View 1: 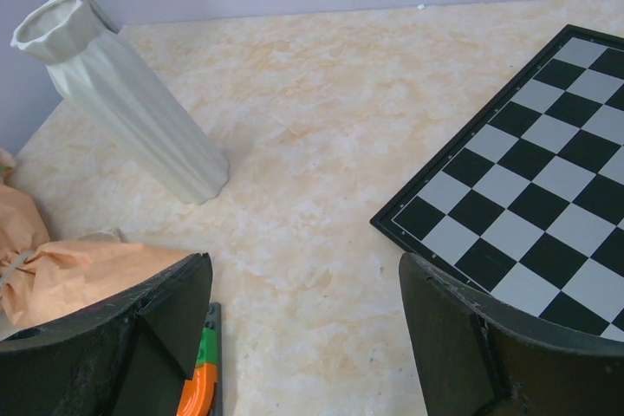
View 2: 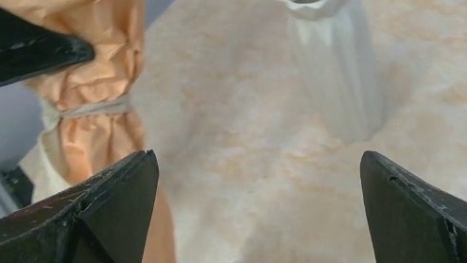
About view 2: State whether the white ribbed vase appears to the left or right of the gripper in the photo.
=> Right.
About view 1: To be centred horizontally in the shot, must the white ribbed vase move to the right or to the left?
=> Right.
